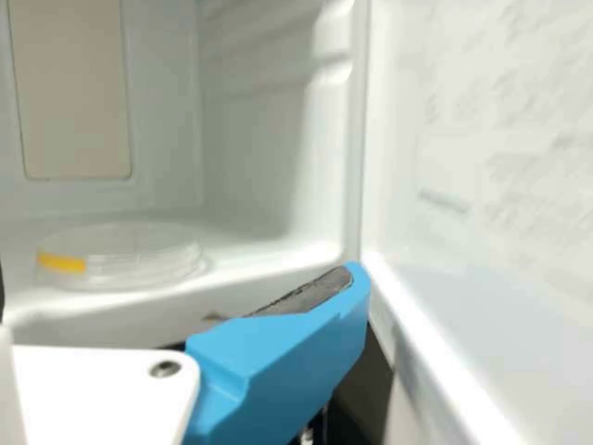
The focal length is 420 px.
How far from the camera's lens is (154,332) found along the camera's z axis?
0.743 ft

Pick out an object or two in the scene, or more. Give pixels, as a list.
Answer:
- dish [130,255]

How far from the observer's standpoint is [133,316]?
0.221m
